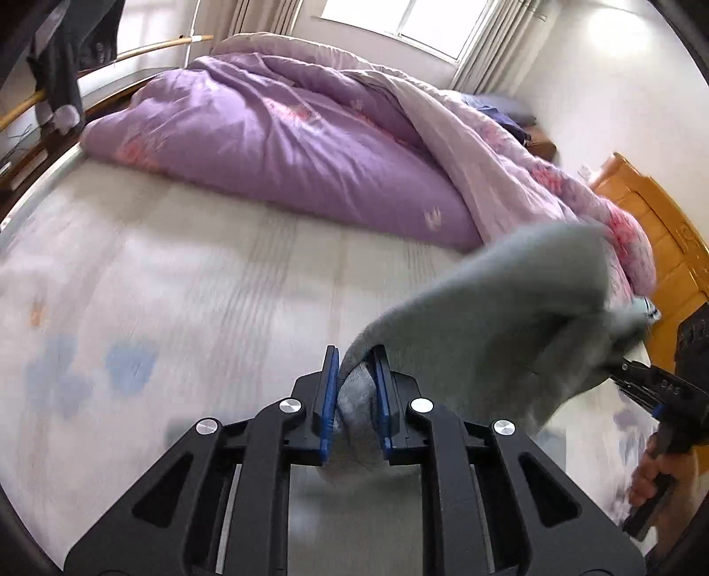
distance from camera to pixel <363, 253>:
12.9 inches.
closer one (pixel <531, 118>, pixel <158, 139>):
Pixel <158, 139>.
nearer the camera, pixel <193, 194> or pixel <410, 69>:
Pixel <193, 194>.
